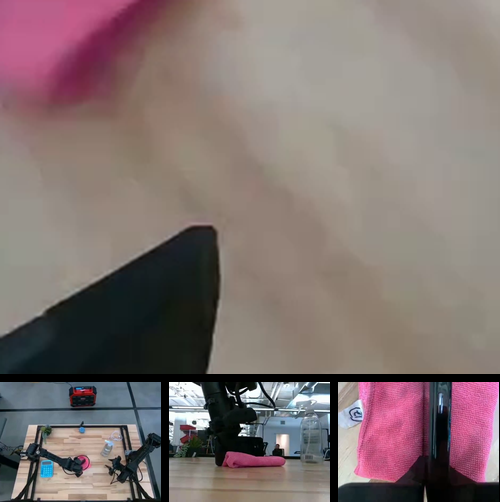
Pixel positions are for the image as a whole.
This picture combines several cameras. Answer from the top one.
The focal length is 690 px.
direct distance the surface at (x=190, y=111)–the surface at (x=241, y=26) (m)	0.04
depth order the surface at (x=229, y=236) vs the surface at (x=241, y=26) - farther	surface at (x=241, y=26)
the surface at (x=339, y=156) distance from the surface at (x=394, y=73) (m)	0.04
